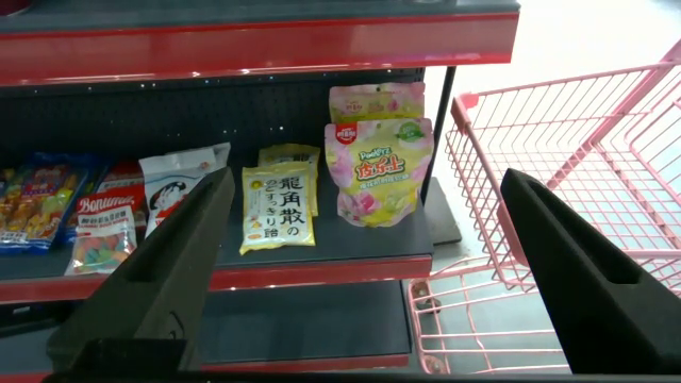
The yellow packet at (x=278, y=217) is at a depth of 63 cm.
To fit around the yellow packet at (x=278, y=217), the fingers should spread 12 cm.
